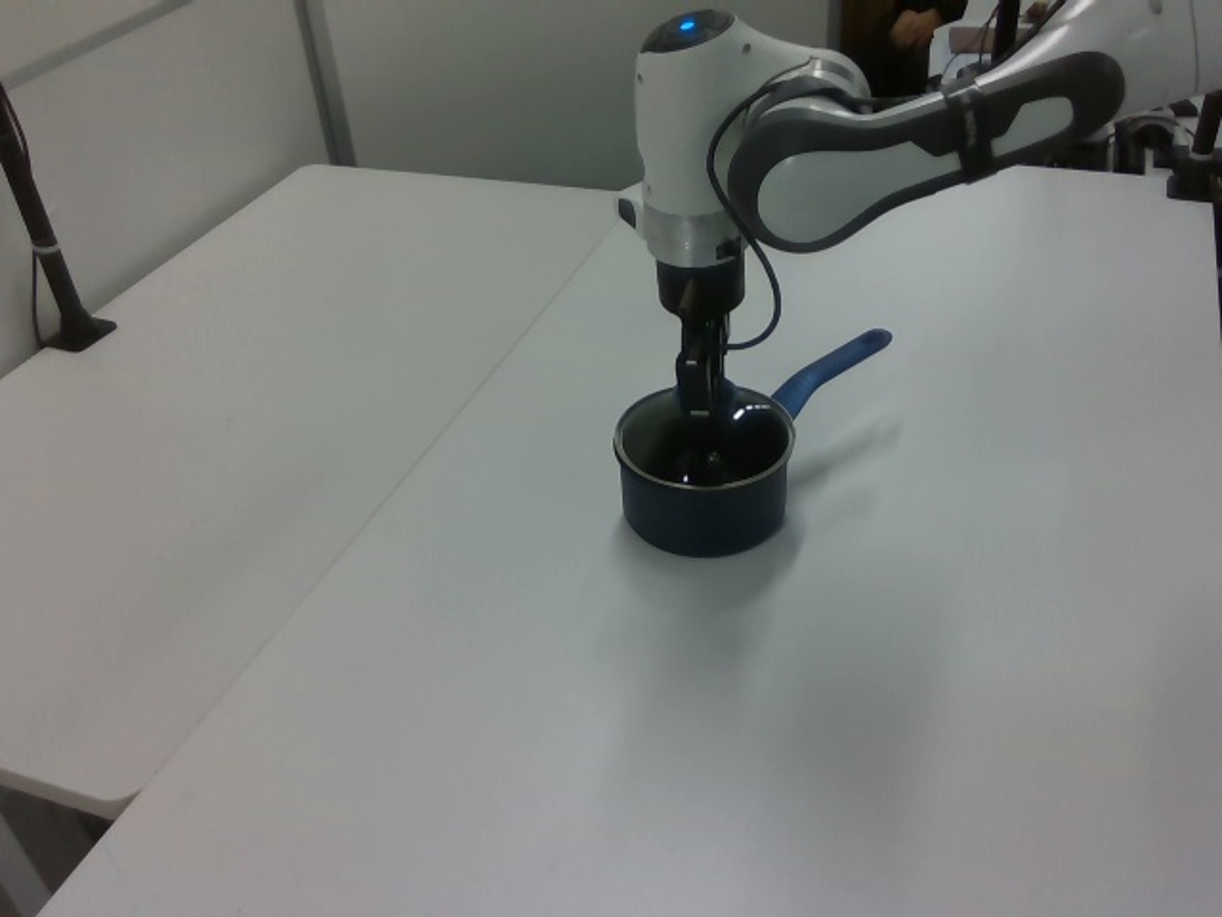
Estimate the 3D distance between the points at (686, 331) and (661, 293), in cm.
3.8
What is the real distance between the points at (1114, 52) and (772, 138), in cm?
22.1
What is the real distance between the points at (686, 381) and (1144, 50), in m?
0.412
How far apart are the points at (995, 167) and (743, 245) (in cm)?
21.9
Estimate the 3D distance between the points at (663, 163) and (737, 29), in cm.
10.8
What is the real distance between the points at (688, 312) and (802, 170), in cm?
21.5
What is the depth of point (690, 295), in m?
0.954
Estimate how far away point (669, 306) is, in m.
0.975
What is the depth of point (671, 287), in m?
0.959
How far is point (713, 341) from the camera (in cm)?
99.8
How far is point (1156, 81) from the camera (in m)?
0.762
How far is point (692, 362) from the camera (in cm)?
96.5
